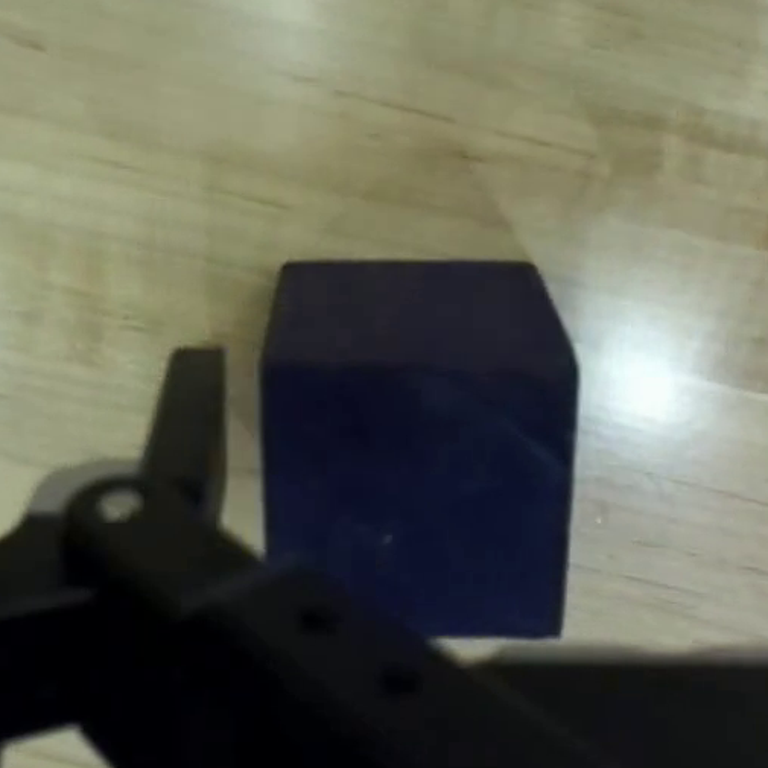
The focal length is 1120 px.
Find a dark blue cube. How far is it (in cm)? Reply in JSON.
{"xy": [418, 481], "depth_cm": 17.4}
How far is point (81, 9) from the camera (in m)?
0.207
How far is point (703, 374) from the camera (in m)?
0.225
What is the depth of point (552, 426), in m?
0.170
